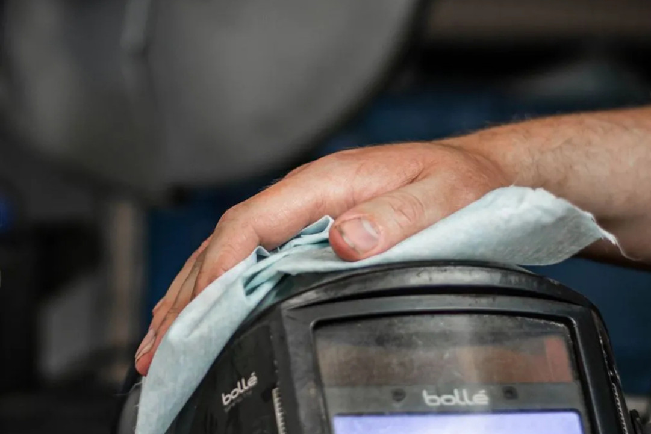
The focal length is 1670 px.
Question: please estimate depth for the crumpled cleaning wipe at pixel 308,251
Reply in plain English.
Answer: Looking through the camera, the crumpled cleaning wipe at pixel 308,251 is about 25.3 inches away.

